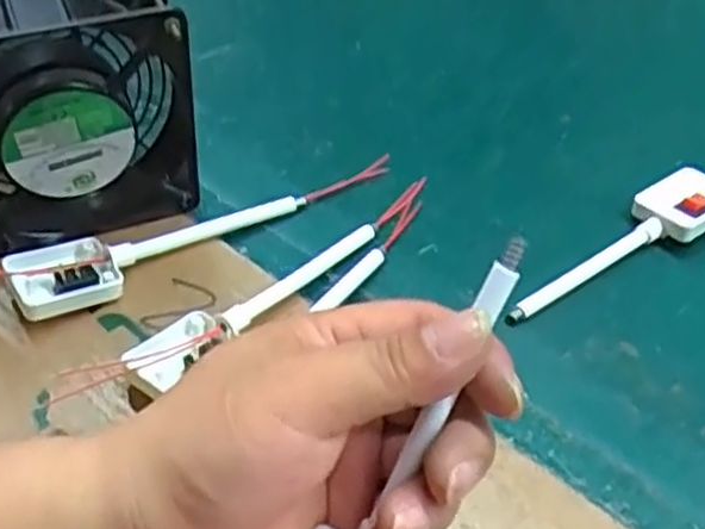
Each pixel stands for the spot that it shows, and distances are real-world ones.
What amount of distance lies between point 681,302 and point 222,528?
0.286 meters

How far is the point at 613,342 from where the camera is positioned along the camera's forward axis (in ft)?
1.345

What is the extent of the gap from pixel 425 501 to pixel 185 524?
0.234 ft

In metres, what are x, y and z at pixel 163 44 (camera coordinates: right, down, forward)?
(-0.084, -0.098, 0.373)

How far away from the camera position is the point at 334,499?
28.1cm

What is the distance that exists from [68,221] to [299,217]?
11.9 centimetres

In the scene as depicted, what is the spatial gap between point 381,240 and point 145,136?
13.6 cm

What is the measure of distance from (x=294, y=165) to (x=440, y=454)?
10.20 inches

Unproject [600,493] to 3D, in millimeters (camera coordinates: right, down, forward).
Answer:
(104, 96, 358)

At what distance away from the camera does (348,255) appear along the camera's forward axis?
426 millimetres

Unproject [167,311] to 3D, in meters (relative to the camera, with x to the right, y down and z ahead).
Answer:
(-0.088, 0.022, 0.396)

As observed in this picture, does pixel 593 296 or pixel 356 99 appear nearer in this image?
pixel 593 296

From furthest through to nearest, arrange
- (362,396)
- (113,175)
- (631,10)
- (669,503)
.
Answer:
(631,10)
(113,175)
(669,503)
(362,396)

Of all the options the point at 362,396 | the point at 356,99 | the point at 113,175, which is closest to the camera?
the point at 362,396

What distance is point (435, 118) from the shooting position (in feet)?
1.731

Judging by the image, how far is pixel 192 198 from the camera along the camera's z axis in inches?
17.19

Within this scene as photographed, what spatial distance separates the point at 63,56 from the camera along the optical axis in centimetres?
37.3

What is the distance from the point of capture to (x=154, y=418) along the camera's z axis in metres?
0.253

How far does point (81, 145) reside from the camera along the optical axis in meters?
0.383

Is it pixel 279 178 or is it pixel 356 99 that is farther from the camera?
pixel 356 99

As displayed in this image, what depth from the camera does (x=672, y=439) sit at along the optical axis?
0.379 meters

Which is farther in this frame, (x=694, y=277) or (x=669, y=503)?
(x=694, y=277)

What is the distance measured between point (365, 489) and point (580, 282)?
7.72 inches
